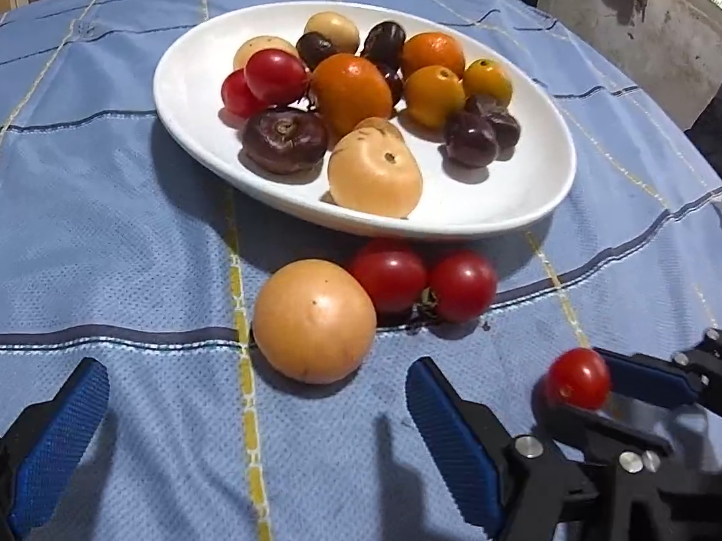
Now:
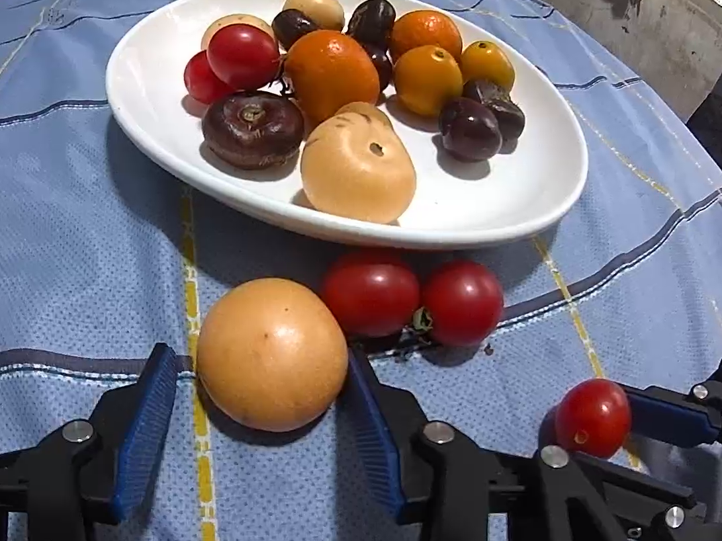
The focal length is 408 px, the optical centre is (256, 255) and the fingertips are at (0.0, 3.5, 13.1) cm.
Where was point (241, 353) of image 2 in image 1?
[293, 319]
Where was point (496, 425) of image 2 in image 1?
[494, 389]
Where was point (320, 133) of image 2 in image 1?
[344, 144]
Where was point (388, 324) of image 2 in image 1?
[401, 301]
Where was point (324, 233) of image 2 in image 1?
[348, 227]
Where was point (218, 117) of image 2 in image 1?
[256, 129]
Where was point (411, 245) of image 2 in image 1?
[421, 236]
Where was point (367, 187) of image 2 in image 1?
[383, 189]
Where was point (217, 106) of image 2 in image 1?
[254, 120]
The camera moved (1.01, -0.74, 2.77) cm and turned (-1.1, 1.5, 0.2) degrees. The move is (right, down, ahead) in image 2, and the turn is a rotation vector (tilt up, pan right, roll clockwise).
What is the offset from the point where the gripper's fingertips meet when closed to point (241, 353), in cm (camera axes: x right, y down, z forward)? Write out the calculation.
In image 1: (293, 319)
Lens distortion: small
Without the rotation = (293, 319) rotated by (1.1, -1.5, -0.2) degrees = (282, 311)
Disparity in y = 311 − 353 = -42 px
Pixels from centre = 311 − 255 = 56 px
Depth = (focal length × move down − pixels from centre × move ahead) / disparity = (408 × (-0.74) − 56 × 2.77) / (-42) = (-301.92 − 155.12) / (-42) = -457.04 / (-42) = 10.9 cm
Right of the camera = (x − centre x) × depth / focal length = (241 − 256) × 10.9 / 408 = -0.4 cm
Down from the camera = (y − centre y) × depth / focal length = (353 − 255) × 10.9 / 408 = 2.6 cm
Offset = (right, down, depth) − fingertips = (-0.4, 2.6, 10.9) − (0.0, 3.5, 13.1) = (-0.4, -0.9, -2.2) cm
Between the fingers? maybe
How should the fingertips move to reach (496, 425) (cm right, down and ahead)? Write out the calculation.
In image 1: (494, 389)
Lens distortion: too large to triangulate
Depth ≈ 11.1 cm
Right of the camera ≈ 8.1 cm
Down from the camera ≈ 5.7 cm
Offset = (right, down, depth) − fingertips = (8.1, 5.7, 11.1) − (0.0, 3.5, 13.1) = (8.1, 2.2, -2.0) cm
Between the fingers? no
